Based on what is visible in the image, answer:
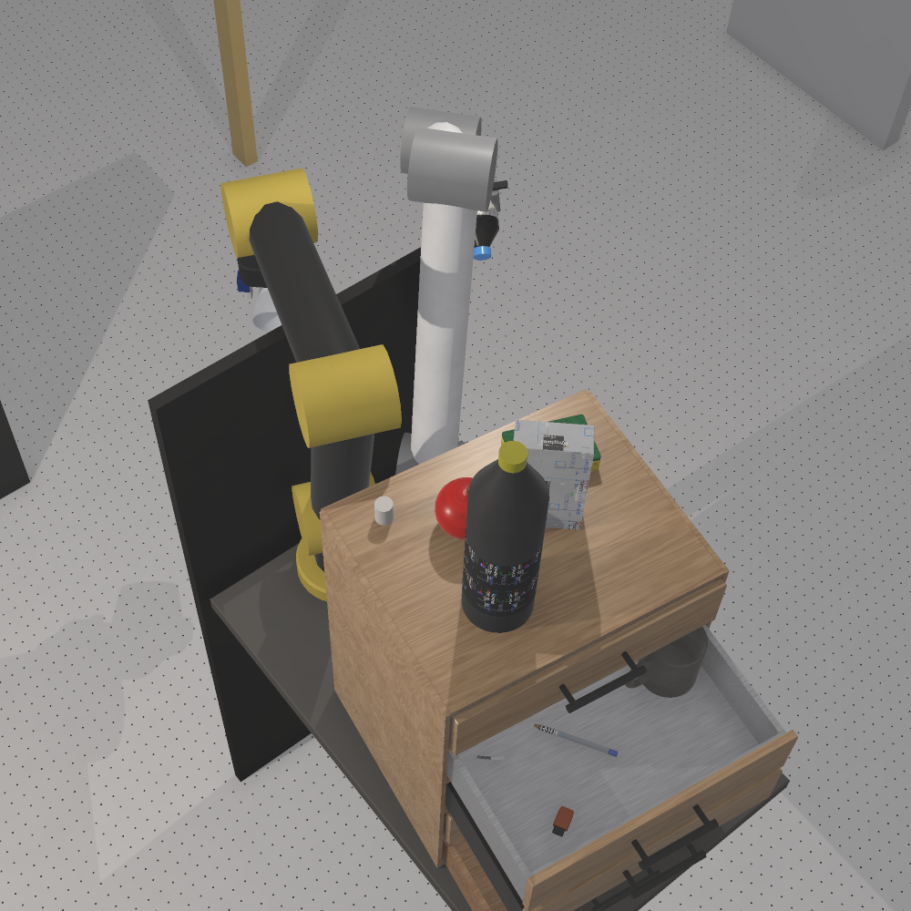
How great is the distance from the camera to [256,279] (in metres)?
2.305

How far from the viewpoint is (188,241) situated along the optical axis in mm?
3818

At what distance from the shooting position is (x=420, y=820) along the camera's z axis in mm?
2082

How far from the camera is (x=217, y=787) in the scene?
297.6 centimetres

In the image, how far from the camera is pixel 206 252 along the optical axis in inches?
149.53

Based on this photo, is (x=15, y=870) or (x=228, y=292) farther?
(x=228, y=292)

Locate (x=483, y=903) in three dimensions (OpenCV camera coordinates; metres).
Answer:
(0.038, 0.605, 2.006)

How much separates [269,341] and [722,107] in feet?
8.199

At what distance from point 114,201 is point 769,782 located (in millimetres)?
2607

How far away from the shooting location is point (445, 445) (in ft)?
7.474

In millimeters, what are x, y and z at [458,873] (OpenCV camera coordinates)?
(4, 577, 2054)

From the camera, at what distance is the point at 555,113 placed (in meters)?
4.134

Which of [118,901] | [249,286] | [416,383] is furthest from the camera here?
[118,901]

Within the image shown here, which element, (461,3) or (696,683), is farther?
(461,3)

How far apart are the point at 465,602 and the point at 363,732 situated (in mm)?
526

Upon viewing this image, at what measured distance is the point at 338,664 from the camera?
7.078 ft

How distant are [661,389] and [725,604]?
598mm
